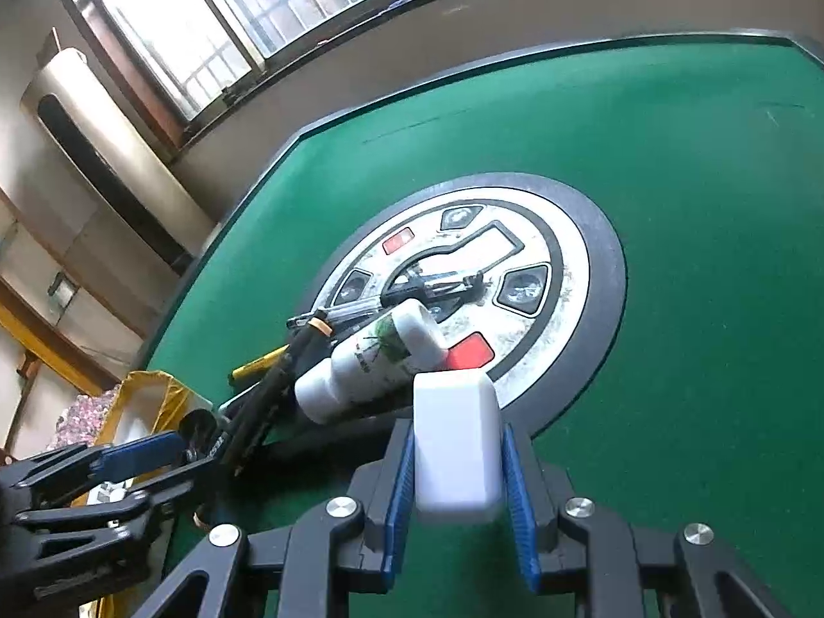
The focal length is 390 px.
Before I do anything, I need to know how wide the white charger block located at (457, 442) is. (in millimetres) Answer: ~25 millimetres
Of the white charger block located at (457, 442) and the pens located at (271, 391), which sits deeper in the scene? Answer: The pens
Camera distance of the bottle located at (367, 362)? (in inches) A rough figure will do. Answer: ~7 inches
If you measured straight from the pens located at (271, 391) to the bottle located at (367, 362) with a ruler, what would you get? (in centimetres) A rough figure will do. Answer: ~7 centimetres
